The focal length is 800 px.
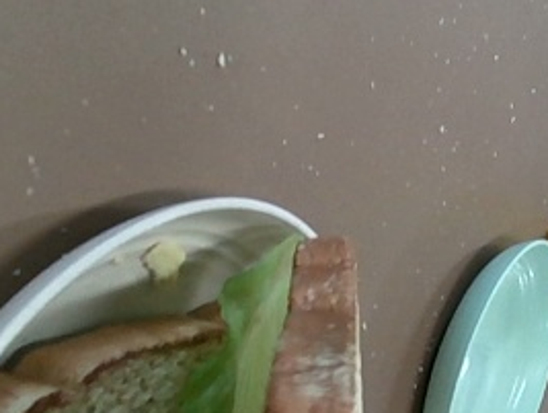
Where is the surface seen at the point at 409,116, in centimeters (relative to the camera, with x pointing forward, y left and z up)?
(38.2, -6.6, 4.3)

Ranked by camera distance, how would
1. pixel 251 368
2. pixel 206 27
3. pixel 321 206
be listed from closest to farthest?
pixel 251 368
pixel 206 27
pixel 321 206

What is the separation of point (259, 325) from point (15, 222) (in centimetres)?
7.2

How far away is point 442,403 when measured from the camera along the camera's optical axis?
1.462ft

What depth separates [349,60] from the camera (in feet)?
1.090

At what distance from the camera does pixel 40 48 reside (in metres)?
0.219

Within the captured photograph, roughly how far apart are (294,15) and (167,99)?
68 mm

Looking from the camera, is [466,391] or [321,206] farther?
[466,391]

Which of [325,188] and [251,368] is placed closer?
[251,368]

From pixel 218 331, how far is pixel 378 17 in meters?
0.159

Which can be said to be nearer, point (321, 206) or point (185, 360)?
point (185, 360)

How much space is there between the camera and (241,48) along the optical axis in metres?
0.279

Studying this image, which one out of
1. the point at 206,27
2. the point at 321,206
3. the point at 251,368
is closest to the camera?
the point at 251,368

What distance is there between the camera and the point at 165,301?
0.263 m

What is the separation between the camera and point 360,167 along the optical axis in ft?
1.166

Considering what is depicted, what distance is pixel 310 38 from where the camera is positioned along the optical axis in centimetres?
30.7

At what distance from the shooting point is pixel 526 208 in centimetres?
55.2

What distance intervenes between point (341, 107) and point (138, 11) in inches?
4.50

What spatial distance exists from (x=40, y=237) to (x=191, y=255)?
0.177 ft

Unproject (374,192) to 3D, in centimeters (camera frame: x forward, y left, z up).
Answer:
(37.0, -4.7, 0.7)

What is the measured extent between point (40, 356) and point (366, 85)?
184 millimetres

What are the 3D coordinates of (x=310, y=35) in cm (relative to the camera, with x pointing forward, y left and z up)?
(30.7, -1.5, 6.4)

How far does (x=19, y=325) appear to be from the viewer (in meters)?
0.212
